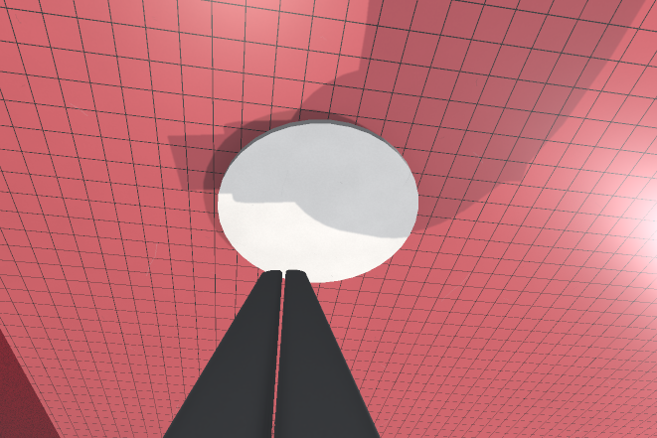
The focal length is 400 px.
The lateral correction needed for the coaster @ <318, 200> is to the right.
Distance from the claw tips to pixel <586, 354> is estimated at 0.264 m.
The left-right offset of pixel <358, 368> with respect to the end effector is 0.042 m to the right.
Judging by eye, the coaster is 0.186 m from the camera.
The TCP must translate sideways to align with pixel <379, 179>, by 0.039 m to the right.
